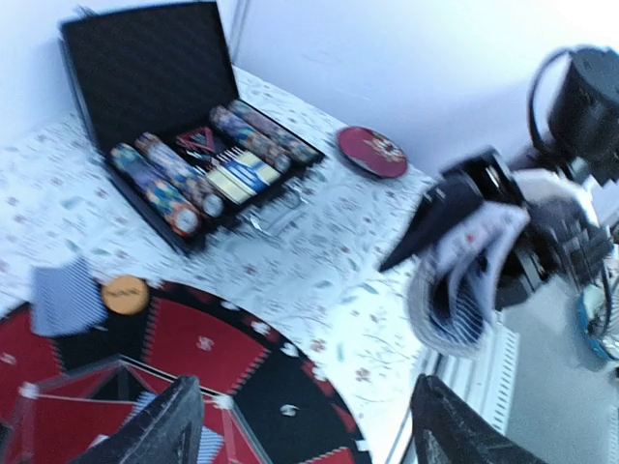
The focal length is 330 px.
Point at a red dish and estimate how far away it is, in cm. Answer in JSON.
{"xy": [368, 149], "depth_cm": 65.2}
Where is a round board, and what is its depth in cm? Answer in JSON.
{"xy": [70, 389], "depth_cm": 23.7}
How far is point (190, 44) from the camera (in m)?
0.479
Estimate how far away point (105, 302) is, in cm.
30.5
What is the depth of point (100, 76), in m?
0.369
